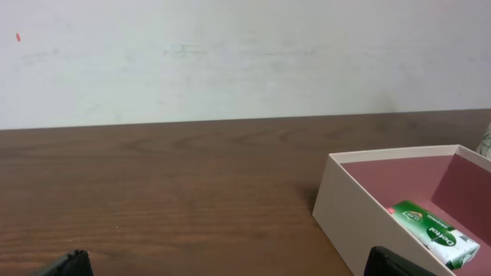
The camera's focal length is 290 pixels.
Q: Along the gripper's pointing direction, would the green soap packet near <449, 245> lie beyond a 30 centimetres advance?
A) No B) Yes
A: A)
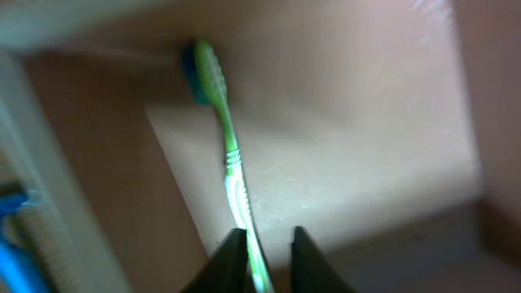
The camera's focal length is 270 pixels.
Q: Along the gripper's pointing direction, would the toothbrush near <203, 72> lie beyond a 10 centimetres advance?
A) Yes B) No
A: B)
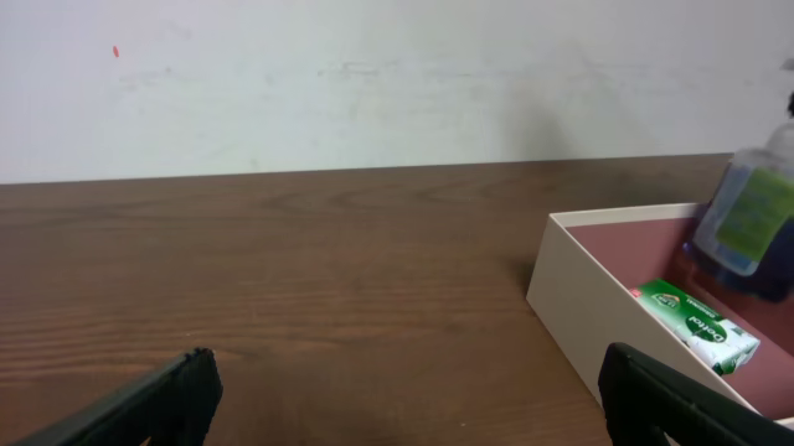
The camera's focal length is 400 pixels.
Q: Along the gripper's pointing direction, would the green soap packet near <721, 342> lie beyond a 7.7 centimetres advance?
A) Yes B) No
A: A)
